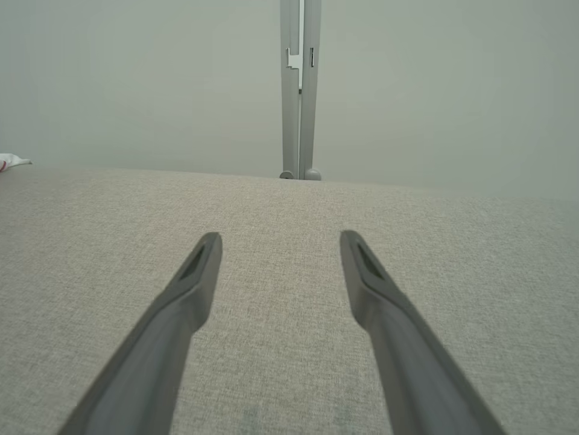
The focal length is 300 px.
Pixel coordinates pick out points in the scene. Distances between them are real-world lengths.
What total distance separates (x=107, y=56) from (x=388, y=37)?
0.603 metres

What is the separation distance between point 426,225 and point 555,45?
20.45 inches

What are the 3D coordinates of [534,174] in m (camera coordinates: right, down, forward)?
(0.532, -0.092, 0.666)

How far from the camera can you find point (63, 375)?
0.164 m

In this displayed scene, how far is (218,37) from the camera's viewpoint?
0.594 metres

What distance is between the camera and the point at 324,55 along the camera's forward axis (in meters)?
0.598

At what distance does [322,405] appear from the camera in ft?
0.524

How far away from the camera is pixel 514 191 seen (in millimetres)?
693

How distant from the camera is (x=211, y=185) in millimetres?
386

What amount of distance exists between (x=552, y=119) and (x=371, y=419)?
0.719 meters

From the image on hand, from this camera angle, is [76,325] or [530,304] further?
[530,304]

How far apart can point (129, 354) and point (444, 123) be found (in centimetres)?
71.4

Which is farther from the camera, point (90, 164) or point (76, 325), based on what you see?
point (90, 164)

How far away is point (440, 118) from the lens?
633 mm

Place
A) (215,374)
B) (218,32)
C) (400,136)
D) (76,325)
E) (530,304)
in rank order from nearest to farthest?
(215,374), (76,325), (530,304), (218,32), (400,136)

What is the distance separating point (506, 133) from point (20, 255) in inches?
32.11

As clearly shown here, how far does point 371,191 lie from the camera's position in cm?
37.4

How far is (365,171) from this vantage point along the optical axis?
71.8 centimetres

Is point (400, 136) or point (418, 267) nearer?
point (418, 267)

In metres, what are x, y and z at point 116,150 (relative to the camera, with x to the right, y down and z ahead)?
(-0.464, -0.181, 0.763)

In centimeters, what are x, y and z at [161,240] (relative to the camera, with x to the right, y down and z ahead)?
(-11.9, 2.1, 27.1)

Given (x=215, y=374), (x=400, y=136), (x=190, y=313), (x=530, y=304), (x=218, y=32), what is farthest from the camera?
(x=400, y=136)

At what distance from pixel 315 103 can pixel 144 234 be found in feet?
1.632
